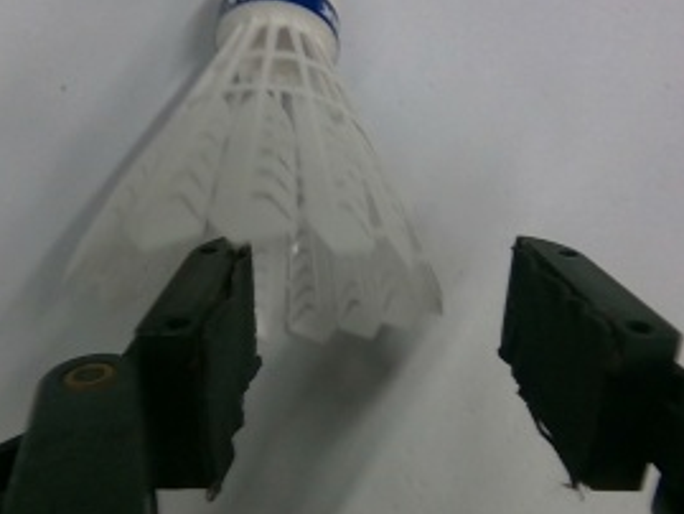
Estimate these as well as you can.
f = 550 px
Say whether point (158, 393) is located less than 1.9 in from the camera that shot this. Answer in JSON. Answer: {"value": false}
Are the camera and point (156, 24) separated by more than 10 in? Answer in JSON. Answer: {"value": false}
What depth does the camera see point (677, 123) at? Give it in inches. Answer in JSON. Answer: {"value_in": 5.6}
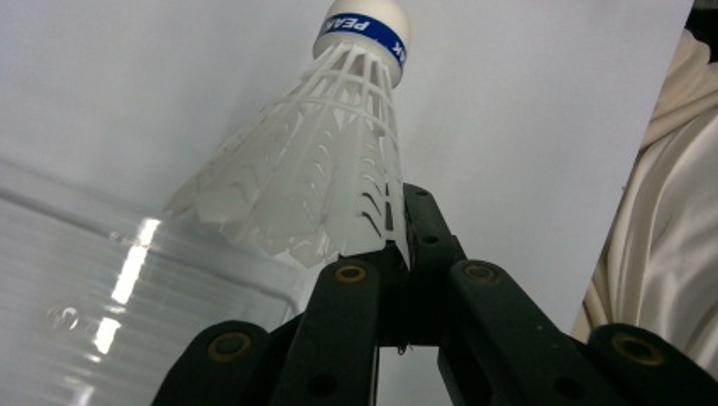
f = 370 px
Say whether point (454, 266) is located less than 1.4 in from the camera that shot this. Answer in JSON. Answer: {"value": false}
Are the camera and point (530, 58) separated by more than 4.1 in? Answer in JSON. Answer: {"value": true}
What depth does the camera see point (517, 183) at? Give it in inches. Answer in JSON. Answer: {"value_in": 10.0}
